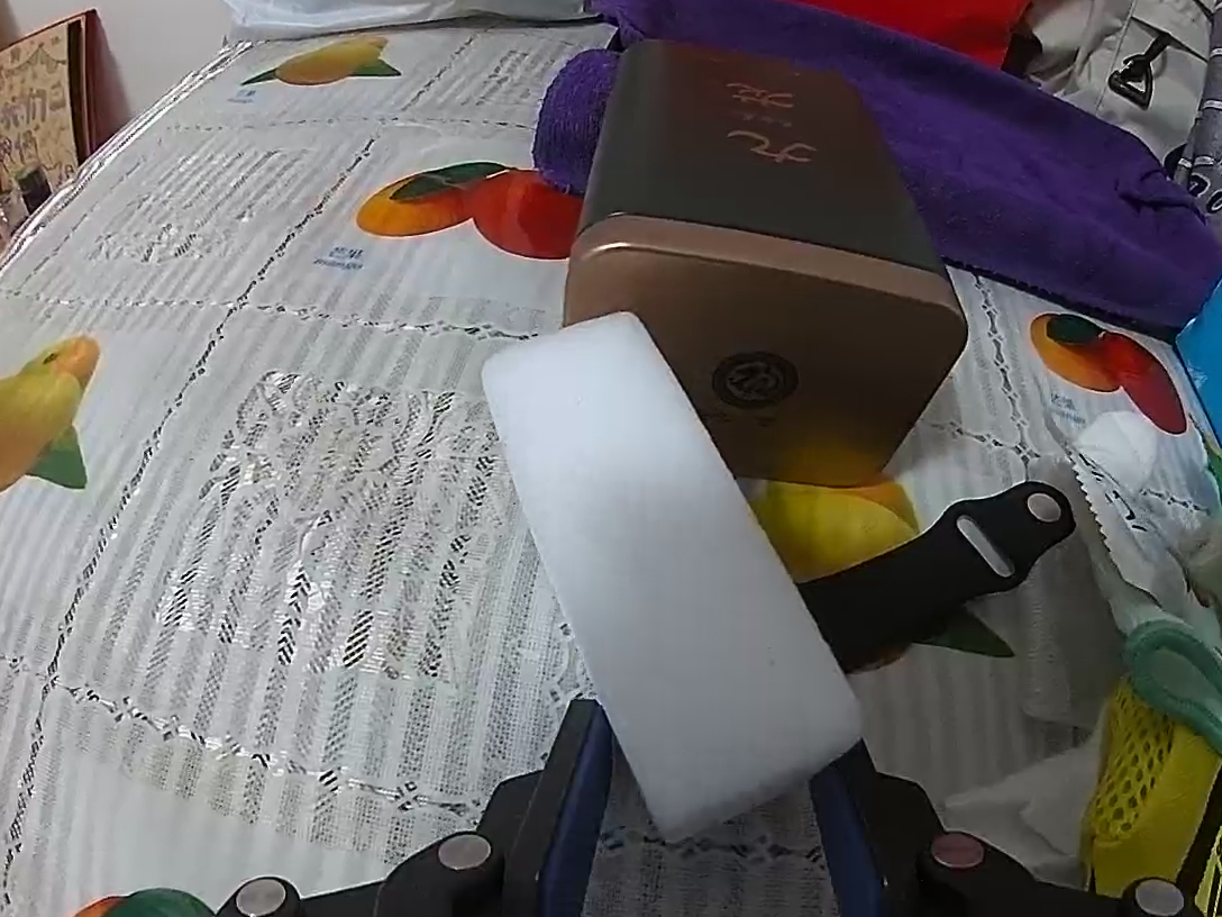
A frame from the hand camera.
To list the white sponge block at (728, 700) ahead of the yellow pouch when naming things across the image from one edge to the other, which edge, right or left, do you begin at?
left
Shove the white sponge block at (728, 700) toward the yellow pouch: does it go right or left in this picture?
right
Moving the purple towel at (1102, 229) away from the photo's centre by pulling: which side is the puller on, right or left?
right
